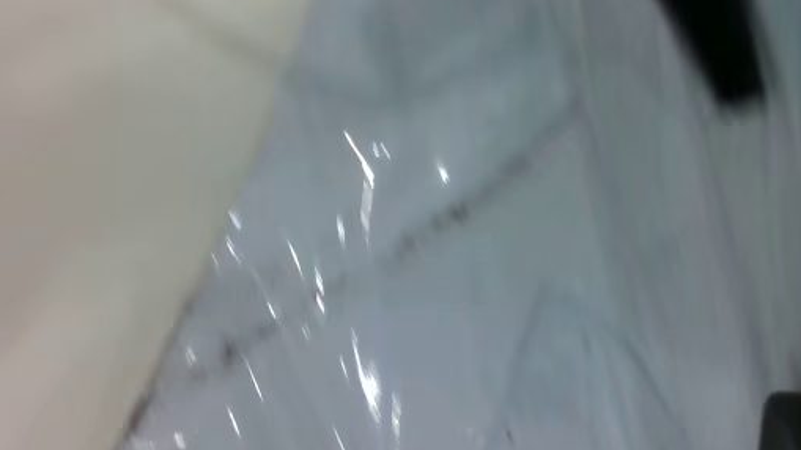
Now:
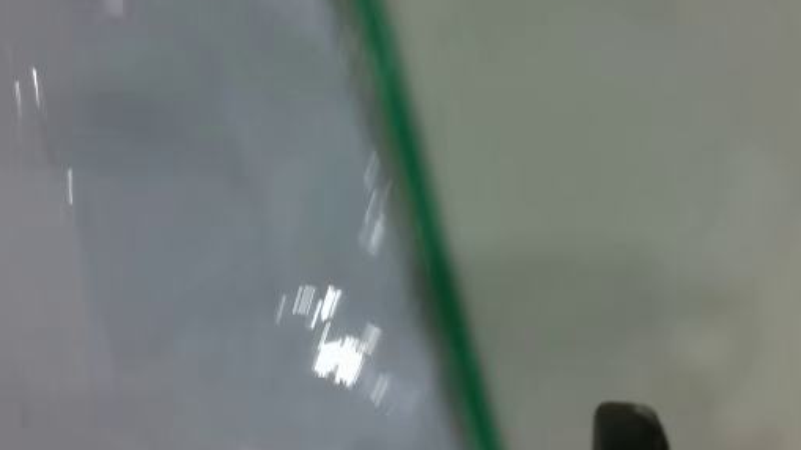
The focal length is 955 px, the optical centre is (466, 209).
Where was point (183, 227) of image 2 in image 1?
[492, 192]
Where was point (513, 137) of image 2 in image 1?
out of view
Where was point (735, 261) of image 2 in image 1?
out of view
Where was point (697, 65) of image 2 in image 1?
out of view
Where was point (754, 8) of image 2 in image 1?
out of view
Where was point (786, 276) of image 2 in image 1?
out of view
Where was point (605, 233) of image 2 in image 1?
out of view
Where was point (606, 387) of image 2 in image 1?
out of view
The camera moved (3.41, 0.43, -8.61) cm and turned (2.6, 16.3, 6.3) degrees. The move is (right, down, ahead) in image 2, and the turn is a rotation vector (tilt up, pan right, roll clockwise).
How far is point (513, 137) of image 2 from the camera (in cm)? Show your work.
Same point in image 1: out of view, so can't triangulate
Estimated depth ≈ 37.1 cm
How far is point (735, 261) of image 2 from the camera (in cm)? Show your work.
Same point in image 1: out of view, so can't triangulate
Estimated depth ≈ 37.9 cm
